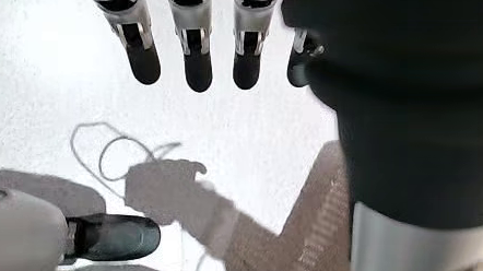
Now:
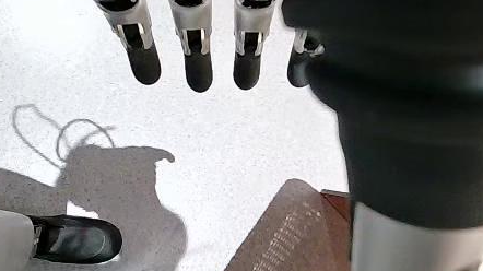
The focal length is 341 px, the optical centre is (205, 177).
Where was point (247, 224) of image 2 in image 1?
[290, 196]
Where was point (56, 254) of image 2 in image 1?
[97, 253]
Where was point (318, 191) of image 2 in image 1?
hidden
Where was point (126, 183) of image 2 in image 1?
[155, 172]
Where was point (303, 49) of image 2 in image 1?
on the gripper
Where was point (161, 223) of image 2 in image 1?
[198, 209]
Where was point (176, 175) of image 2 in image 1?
[205, 156]
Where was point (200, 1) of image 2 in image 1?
on the gripper
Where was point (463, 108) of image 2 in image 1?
on the gripper
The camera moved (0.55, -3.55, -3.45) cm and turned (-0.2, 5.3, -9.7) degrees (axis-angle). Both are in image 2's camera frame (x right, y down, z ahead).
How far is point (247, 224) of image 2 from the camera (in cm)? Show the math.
Match in image 1: (290, 196)
Lens distortion: small
Corrected for the turn = (290, 196) rotated by (0.2, -5.3, 9.7) degrees = (253, 206)
Parallax in y = 206 - 224 = -18 px
Pixels from centre = 206 - 177 = 29 px
Depth = (focal length * move down - pixels from centre * move ahead) / parallax = (341 * (-3.55) - 29 * (-3.45)) / (-18) = (-1210.55 - (-100.05)) / (-18) = -1110.5 / (-18) = 61.7 cm
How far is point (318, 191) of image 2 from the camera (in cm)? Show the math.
Match in image 1: hidden, so can't triangulate
Depth by eye: about 65.5 cm
